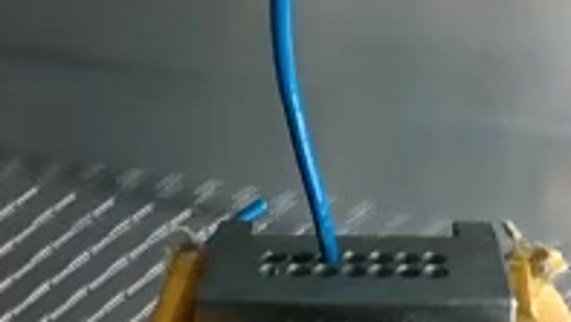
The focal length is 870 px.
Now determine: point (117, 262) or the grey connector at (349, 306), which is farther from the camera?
Point (117, 262), I'd say.

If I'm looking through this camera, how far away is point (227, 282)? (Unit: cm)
The depth is 12.7cm.

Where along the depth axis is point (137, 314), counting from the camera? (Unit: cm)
It's 48.0cm away.

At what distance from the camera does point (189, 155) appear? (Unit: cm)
Around 45.6cm.

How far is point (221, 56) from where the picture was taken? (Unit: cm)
44.2cm from the camera.

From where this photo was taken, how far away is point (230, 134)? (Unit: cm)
Looks like 45.0cm.

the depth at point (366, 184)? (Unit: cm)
It's 44.7cm away.

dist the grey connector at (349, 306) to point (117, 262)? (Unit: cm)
I get 36.8cm.

